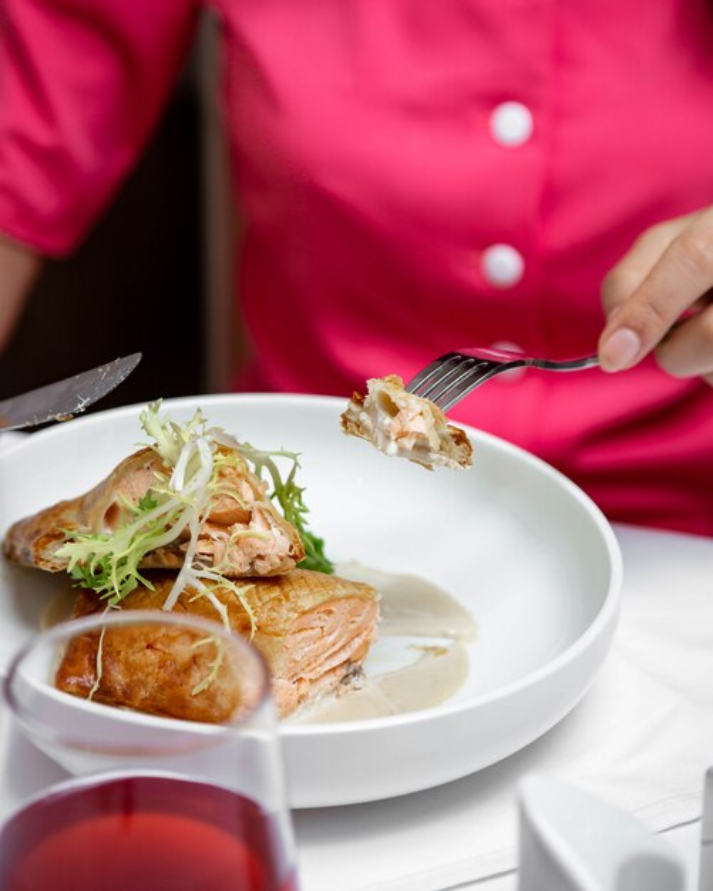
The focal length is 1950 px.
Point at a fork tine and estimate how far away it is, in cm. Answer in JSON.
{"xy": [460, 385], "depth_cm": 73.5}
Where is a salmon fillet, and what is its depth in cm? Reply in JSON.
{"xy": [283, 635], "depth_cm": 67.1}
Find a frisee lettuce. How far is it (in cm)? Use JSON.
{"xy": [182, 515], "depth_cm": 68.0}
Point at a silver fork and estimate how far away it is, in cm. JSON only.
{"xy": [478, 372], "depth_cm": 74.6}
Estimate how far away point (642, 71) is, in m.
0.845
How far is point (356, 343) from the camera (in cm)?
93.0
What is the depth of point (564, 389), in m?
0.902
